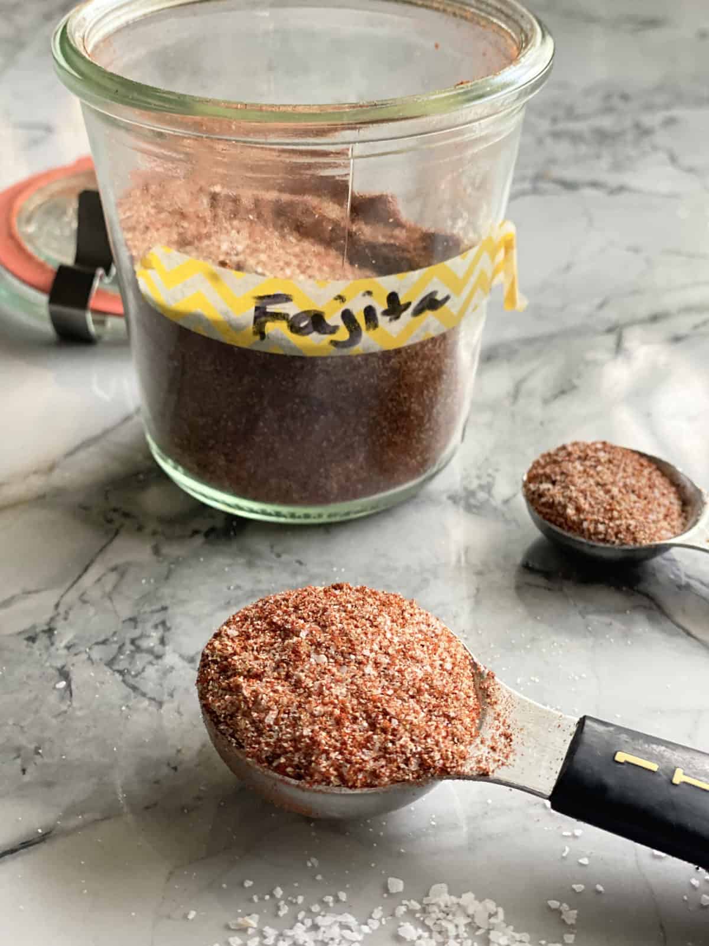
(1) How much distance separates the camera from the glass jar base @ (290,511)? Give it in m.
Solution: Approximately 0.336 metres.
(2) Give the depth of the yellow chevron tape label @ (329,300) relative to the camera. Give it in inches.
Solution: Approximately 12.0 inches.
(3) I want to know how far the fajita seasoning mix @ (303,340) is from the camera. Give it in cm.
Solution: Approximately 30.9 centimetres.
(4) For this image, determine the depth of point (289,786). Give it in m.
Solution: Approximately 0.271 metres.
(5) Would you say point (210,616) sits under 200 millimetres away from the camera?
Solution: Nope.
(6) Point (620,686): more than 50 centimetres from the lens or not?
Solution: Nope.
